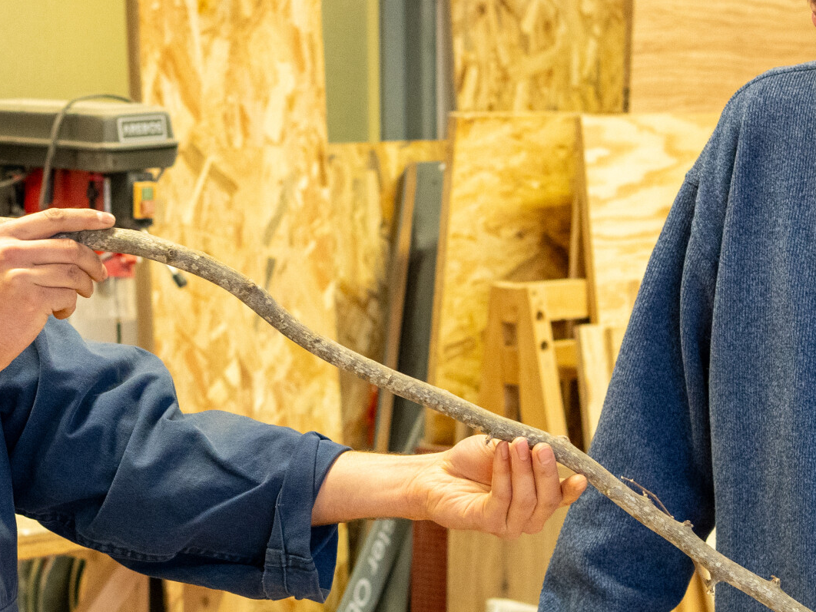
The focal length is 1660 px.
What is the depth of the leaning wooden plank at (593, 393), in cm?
350.4
